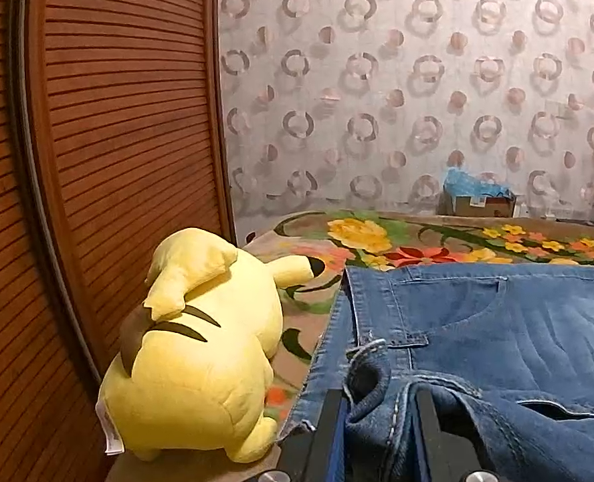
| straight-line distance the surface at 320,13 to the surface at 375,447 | 81.3 inches |
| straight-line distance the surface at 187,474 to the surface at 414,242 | 37.5 inches |
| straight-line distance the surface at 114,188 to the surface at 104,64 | 9.1 inches |
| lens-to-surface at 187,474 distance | 18.5 inches |
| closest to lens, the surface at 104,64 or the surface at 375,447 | The surface at 375,447 |
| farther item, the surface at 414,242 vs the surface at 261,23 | The surface at 261,23 |
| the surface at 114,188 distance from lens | 27.7 inches |
